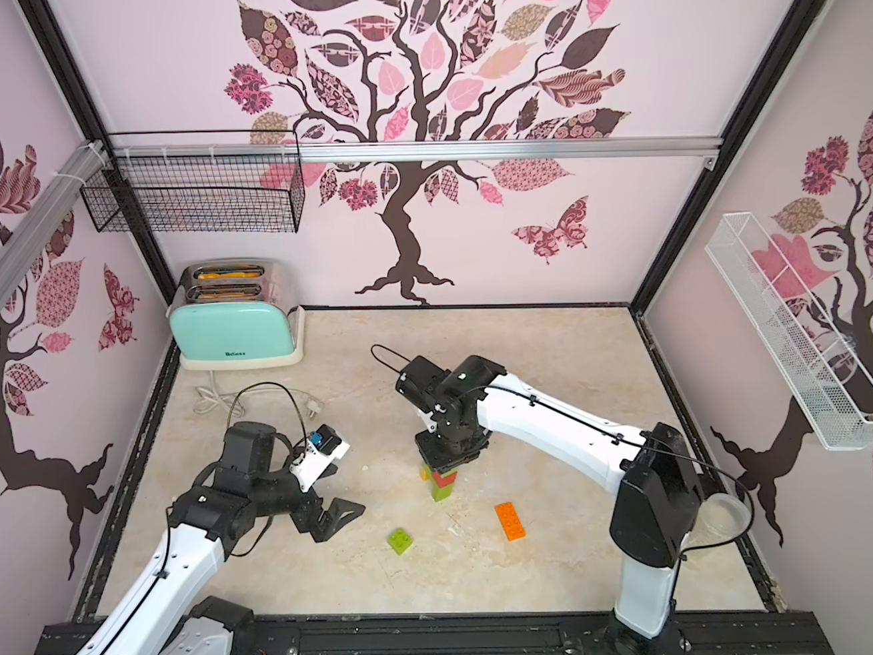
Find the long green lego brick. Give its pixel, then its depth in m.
(441, 495), 0.904 m
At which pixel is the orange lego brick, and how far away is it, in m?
(513, 526), 0.878 m
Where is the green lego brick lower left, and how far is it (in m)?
(400, 541), 0.853 m
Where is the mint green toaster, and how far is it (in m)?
(238, 307), 1.010 m
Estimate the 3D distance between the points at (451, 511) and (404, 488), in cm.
9.8
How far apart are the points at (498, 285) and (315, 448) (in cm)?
74.7
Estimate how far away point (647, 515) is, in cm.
46.3
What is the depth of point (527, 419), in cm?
55.0
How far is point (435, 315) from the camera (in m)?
1.222
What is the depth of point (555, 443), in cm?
53.8
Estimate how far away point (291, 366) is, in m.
1.110
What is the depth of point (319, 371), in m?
1.115
